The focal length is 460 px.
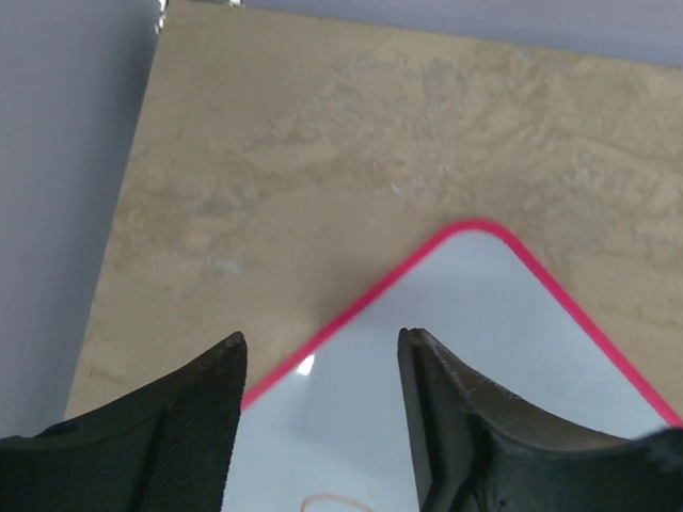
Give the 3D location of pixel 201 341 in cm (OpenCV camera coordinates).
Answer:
(-6.8, 4.2, 22.5)

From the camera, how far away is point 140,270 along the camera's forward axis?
233 mm

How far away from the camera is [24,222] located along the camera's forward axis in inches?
8.30

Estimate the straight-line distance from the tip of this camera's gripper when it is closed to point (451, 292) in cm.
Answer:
8.3

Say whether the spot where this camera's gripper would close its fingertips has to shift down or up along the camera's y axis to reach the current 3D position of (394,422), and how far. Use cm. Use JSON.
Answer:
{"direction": "down", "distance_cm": 5.1}

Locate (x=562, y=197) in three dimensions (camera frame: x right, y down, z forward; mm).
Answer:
(103, -27, 211)

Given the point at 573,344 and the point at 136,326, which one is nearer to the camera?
the point at 573,344

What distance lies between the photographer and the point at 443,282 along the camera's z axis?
0.211 meters

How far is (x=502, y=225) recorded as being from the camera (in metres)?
0.211

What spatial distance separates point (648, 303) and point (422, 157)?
0.123 metres

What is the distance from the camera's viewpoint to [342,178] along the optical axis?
0.224 meters

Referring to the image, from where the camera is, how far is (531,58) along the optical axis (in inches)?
8.64

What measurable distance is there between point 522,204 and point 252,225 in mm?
130

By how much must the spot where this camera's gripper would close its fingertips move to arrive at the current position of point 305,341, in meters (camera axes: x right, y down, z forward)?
(-0.013, 0.015, 0.070)

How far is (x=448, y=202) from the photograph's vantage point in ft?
0.711

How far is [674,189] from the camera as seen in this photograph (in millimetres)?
205

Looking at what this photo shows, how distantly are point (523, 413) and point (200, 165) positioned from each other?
19.8cm

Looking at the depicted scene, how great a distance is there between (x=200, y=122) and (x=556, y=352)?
0.674 feet

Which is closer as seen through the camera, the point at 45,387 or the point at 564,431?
the point at 564,431

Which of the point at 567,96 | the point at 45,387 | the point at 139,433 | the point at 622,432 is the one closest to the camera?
the point at 139,433

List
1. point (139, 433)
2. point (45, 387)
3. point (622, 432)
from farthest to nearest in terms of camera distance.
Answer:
point (45, 387), point (622, 432), point (139, 433)

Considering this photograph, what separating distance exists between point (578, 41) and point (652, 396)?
16.8 cm

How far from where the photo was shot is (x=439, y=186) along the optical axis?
21.8 centimetres

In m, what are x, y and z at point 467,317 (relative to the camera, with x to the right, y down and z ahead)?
(0.058, 0.028, 0.208)

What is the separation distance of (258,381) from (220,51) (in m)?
0.169

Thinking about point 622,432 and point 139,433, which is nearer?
point 139,433

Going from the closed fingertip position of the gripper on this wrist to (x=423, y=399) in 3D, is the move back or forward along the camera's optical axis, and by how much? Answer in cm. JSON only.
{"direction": "back", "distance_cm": 3.6}
